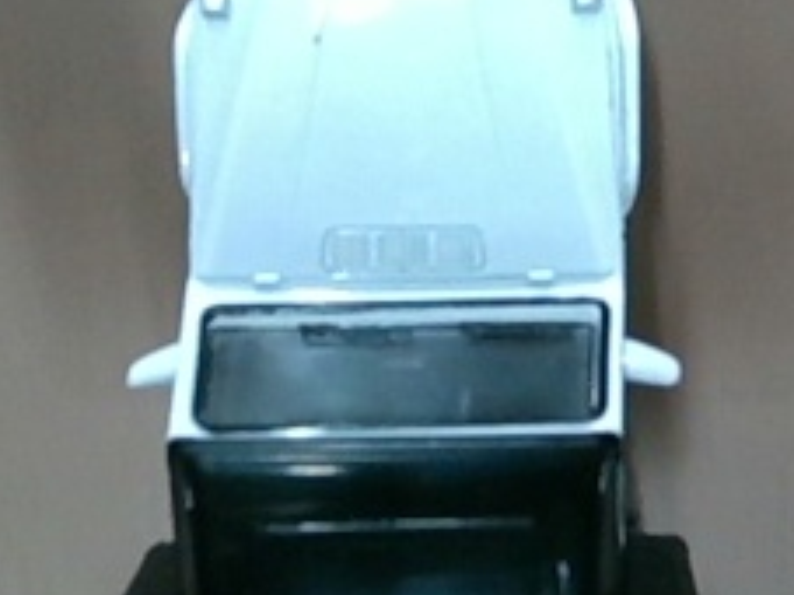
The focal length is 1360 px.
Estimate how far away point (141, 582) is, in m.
0.149
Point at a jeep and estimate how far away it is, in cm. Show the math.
Location: (407, 162)
Endpoints: (173, 407), (624, 407)
Apparent size = 624 - 173 = 451 px
True size ≈ 4.3 cm
Distance from the camera = focal length * true size / apparent size = 1360 * 4.3 / 451 = 13.0 cm
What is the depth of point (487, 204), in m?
0.136
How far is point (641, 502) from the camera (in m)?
0.178
